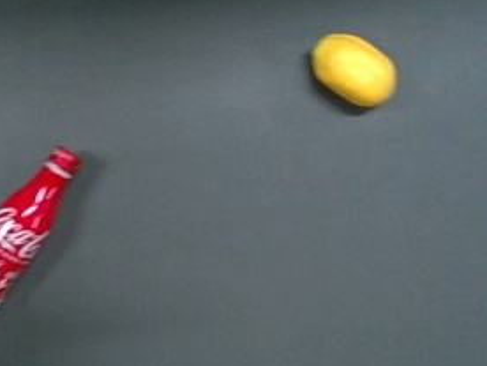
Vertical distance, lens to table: 672 mm
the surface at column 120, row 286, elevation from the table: 0 mm
